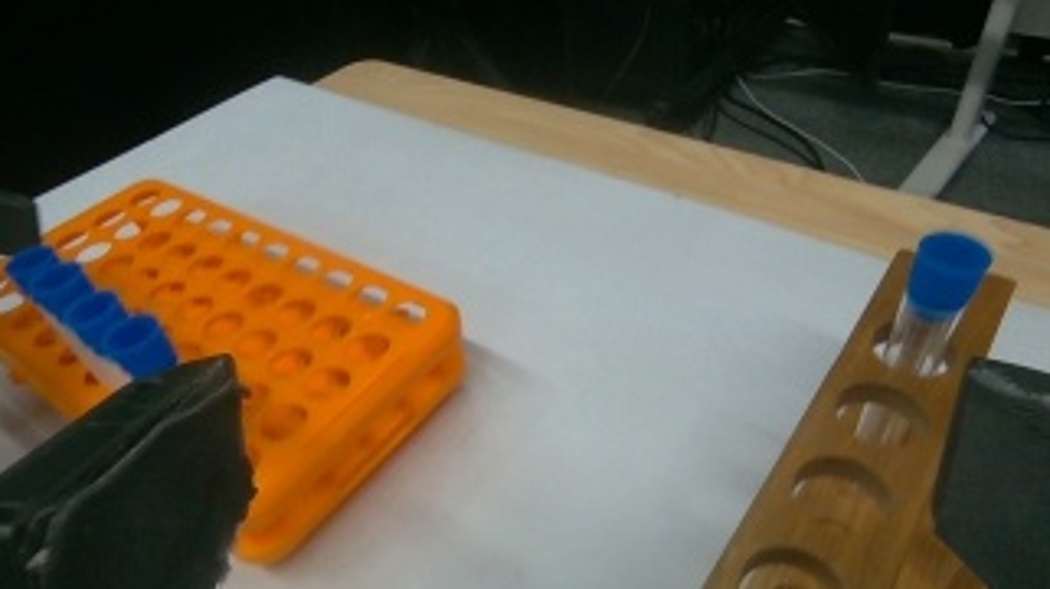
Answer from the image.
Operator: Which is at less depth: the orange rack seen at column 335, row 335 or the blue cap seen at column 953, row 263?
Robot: Of the orange rack seen at column 335, row 335 and the blue cap seen at column 953, row 263, the one in front from the camera's view is the blue cap.
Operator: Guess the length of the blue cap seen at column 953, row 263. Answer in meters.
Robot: At full length, the blue cap seen at column 953, row 263 measures close to 0.021 meters.
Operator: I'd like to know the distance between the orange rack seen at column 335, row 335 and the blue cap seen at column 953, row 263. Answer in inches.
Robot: From the orange rack seen at column 335, row 335 to the blue cap seen at column 953, row 263 it is 9.0 inches.
